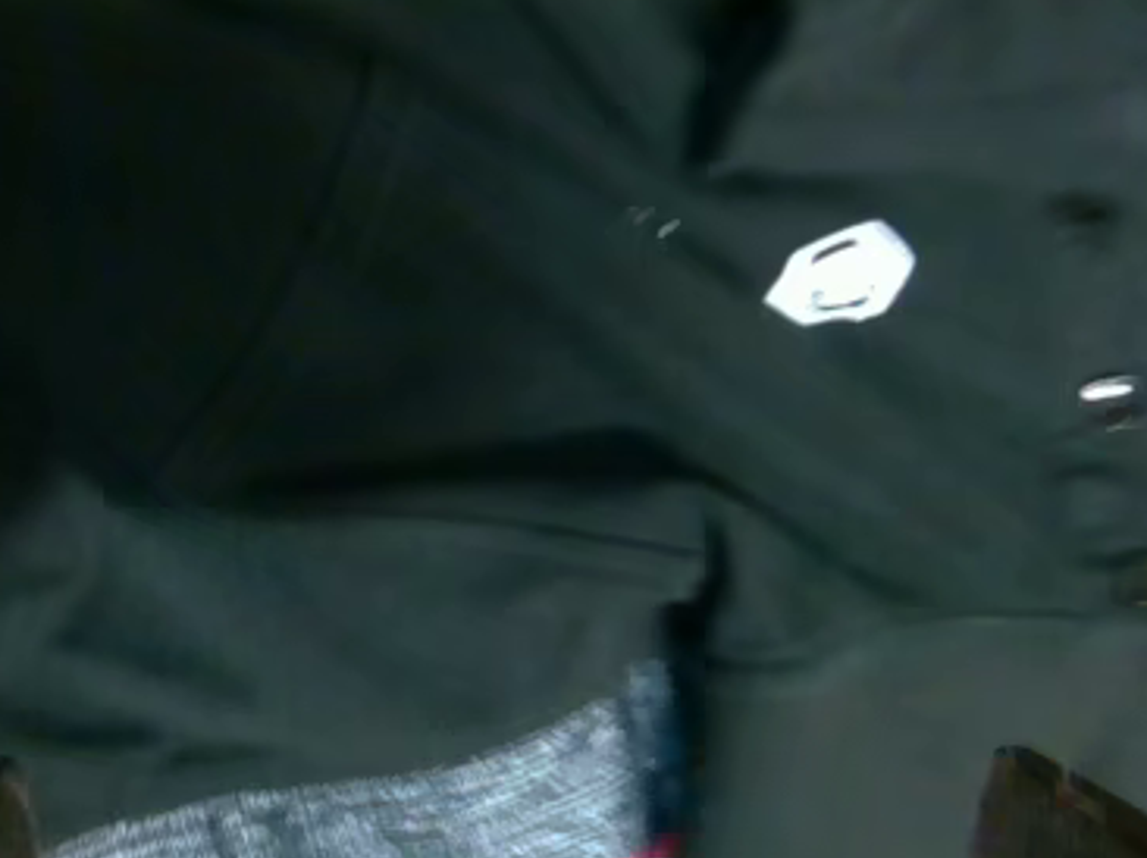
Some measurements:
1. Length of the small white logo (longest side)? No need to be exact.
3 centimetres
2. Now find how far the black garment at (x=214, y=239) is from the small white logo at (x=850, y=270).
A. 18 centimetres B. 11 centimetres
B
